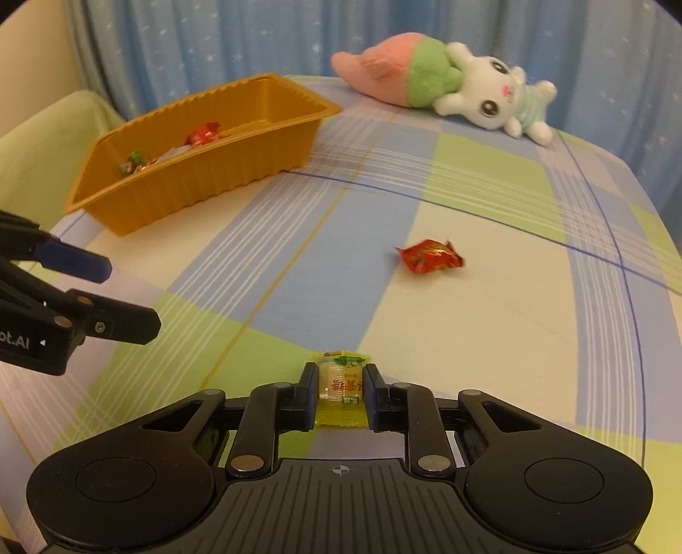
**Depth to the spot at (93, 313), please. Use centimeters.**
10.1 centimeters

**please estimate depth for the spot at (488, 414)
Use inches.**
2.9 inches

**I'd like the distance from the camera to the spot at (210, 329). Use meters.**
0.192 meters

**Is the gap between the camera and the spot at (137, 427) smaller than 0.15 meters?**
yes

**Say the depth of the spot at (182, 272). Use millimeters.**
224 millimeters

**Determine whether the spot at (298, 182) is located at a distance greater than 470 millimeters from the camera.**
no

